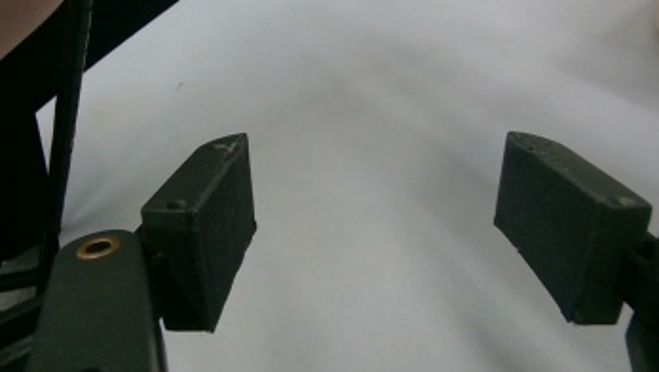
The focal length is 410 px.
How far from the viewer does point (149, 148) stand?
307 mm

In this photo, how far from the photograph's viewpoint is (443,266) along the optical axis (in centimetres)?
16.9

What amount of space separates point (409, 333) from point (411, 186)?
67 mm

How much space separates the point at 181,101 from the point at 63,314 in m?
0.288

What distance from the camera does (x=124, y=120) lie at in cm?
34.4

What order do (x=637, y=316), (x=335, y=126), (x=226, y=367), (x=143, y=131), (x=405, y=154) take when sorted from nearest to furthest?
(x=637, y=316) → (x=226, y=367) → (x=405, y=154) → (x=335, y=126) → (x=143, y=131)

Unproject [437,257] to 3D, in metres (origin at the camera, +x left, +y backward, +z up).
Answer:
(-0.045, -0.172, -0.030)

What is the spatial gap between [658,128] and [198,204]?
0.597 feet

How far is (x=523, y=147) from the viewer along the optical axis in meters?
0.095

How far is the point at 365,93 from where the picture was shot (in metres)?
0.244

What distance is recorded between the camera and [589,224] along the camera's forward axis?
73 millimetres

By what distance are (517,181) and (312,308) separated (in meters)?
0.115

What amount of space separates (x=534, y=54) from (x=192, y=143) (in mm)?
220

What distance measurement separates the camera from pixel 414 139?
8.27 inches

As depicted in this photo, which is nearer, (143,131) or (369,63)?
(369,63)

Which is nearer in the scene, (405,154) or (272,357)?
(272,357)

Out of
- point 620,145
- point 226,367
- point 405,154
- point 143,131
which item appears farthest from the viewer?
point 143,131

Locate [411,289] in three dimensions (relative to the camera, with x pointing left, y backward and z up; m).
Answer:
(-0.034, -0.169, -0.042)

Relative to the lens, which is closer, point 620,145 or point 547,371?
point 547,371

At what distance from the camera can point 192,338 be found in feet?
0.663

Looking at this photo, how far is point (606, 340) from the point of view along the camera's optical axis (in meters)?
0.133

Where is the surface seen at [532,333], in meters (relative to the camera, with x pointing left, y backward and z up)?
(-0.071, -0.143, -0.051)

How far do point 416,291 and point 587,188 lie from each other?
10.3 centimetres
